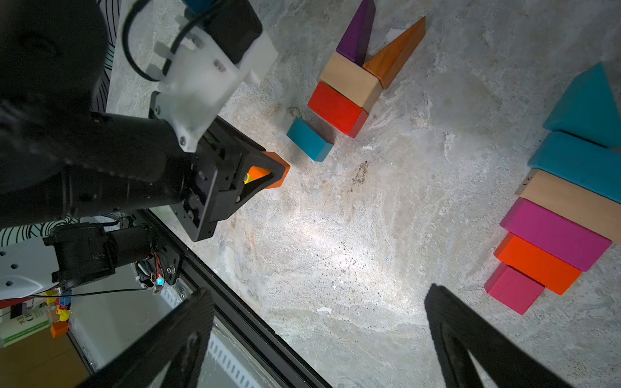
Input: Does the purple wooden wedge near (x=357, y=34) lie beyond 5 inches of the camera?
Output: Yes
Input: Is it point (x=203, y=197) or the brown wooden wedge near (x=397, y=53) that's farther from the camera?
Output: brown wooden wedge near (x=397, y=53)
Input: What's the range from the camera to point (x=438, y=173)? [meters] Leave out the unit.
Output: 0.221
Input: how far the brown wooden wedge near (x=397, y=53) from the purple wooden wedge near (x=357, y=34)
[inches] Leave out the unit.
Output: 1.8
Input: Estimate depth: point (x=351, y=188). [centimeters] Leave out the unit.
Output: 25.8
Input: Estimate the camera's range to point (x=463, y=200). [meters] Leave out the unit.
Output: 0.213
